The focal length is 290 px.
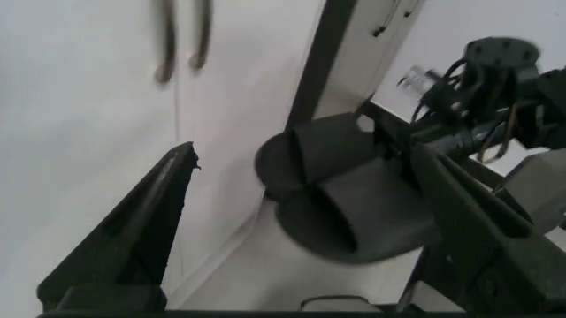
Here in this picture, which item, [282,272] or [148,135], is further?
[282,272]

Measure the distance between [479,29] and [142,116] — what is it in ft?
4.349

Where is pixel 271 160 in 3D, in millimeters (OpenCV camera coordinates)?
(-8, -3, 294)

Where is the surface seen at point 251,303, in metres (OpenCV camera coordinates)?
(-0.083, 0.411, 0.833)

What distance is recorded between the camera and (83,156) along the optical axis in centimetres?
25.6

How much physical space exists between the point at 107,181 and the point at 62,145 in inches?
2.43

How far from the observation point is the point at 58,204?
25.3 centimetres

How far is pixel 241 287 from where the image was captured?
0.859 meters

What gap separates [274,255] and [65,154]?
0.800 m

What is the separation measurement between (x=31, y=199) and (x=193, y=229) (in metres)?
0.271

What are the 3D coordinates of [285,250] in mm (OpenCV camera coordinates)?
(18, 300, 982)

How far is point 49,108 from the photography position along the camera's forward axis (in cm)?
21.6

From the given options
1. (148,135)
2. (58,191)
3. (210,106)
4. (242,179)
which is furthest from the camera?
(242,179)

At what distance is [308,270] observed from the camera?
94.9 cm

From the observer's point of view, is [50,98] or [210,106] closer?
[50,98]

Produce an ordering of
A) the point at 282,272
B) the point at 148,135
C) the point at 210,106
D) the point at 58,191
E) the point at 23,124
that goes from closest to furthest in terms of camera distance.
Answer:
the point at 23,124 < the point at 58,191 < the point at 148,135 < the point at 210,106 < the point at 282,272

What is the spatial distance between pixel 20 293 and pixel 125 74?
0.220 m

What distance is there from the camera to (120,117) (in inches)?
10.69

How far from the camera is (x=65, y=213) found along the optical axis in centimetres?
26.3

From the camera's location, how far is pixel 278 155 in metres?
0.296

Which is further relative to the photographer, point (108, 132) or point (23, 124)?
point (108, 132)

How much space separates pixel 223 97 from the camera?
1.276 feet
